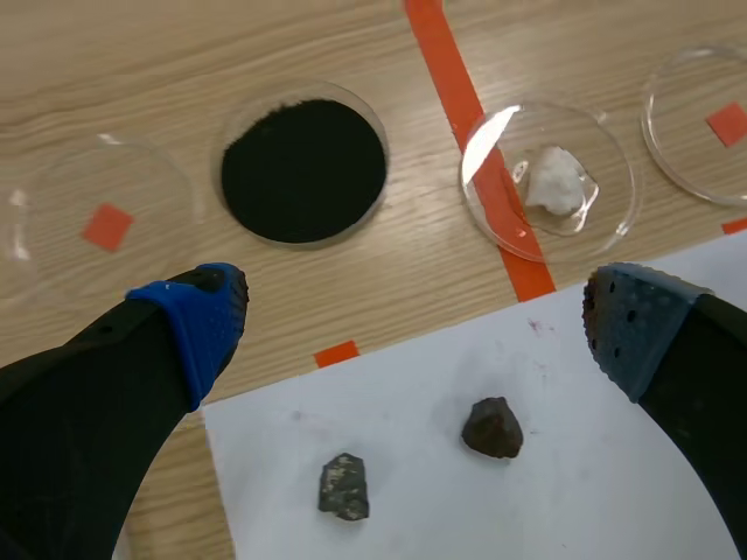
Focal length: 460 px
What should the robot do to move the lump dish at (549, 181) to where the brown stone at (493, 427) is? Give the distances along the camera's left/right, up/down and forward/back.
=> left: 35 mm, down: 111 mm and back: 30 mm
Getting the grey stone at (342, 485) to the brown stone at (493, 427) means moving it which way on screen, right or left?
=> right
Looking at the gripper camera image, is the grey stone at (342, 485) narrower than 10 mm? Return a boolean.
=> false
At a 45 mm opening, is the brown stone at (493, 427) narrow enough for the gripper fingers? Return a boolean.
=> true
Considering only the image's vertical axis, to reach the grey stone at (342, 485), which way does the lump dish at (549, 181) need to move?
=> down
